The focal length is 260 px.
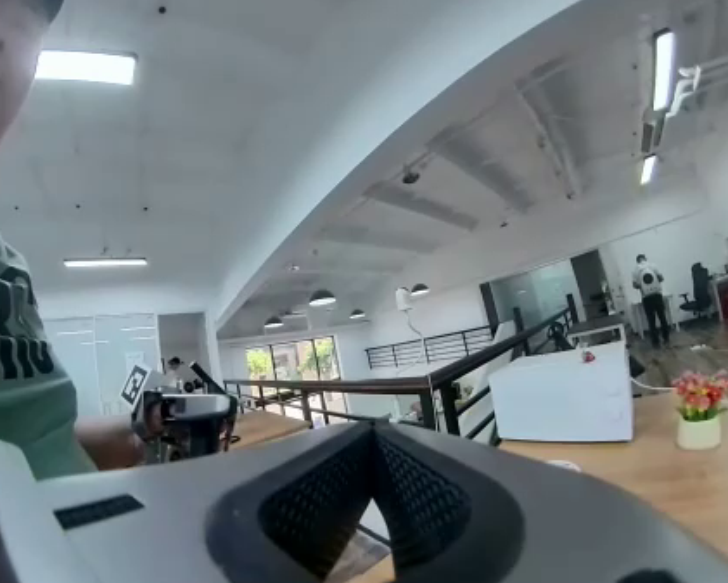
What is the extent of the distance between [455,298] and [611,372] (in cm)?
661.3

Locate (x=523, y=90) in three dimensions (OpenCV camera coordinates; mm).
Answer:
(1639, -2129, 2076)

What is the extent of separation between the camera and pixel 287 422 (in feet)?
5.716

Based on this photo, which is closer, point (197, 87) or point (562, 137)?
point (197, 87)

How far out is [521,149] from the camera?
3414mm

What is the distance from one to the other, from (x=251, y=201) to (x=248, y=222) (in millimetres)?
266

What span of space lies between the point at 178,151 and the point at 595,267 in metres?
8.297

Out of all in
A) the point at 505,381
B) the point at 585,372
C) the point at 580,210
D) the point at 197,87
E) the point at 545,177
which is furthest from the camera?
the point at 580,210

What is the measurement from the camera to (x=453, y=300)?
22.720 feet

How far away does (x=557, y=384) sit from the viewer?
66.5 cm

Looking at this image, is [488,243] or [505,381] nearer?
[505,381]

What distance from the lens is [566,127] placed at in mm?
2711

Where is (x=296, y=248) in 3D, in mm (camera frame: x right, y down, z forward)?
(-603, -387, 2289)

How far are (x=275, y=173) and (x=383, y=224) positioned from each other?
3483 mm

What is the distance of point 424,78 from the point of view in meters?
0.989

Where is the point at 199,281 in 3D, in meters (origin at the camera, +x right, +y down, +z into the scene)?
(-3.191, -0.213, 4.640)

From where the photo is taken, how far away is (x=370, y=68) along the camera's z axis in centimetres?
129.5

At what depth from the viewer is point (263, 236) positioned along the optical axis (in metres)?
2.539

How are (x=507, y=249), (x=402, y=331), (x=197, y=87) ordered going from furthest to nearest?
(x=402, y=331), (x=507, y=249), (x=197, y=87)

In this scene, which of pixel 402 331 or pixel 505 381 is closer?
pixel 505 381

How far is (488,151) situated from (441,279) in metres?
4.105

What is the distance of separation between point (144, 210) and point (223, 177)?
1526mm

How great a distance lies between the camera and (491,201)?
528.5 cm
